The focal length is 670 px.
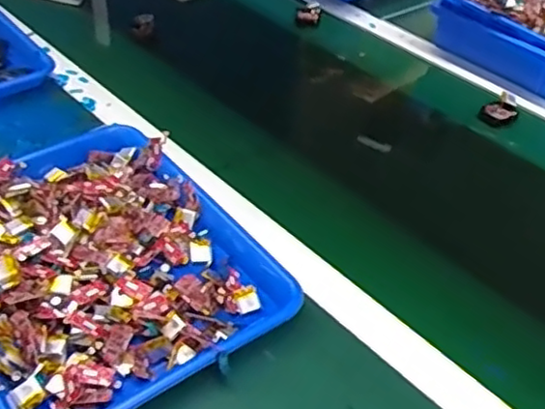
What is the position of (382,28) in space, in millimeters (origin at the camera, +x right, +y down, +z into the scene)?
(161, -258, 981)

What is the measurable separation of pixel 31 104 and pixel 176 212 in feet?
0.94

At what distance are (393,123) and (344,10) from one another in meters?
0.41

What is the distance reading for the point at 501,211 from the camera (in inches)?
51.25

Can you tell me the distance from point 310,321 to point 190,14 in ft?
4.67

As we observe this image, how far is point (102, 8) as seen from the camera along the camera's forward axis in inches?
63.62

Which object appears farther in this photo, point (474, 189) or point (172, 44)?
point (172, 44)

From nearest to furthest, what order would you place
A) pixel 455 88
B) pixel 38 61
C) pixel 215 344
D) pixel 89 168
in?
pixel 215 344
pixel 89 168
pixel 38 61
pixel 455 88

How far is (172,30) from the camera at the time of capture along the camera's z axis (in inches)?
71.77

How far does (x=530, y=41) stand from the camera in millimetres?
840

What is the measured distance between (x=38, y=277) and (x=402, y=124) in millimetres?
967

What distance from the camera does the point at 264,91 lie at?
2157mm

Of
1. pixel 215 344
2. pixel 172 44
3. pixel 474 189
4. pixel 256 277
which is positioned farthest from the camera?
pixel 172 44

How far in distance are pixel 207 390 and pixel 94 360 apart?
91 millimetres

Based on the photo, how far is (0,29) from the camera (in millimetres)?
903

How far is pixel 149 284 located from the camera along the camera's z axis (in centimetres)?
56.9

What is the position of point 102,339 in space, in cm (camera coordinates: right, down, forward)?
(-13.3, 10.6, 53.2)

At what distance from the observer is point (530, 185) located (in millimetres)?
1255

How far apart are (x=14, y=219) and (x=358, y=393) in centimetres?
33.4

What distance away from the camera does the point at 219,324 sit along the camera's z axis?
1.794 feet

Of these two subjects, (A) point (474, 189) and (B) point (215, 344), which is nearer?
(B) point (215, 344)

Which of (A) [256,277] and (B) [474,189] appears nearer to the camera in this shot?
(A) [256,277]

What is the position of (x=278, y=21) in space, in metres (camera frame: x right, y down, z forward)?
(0.019, -0.523, 1.931)
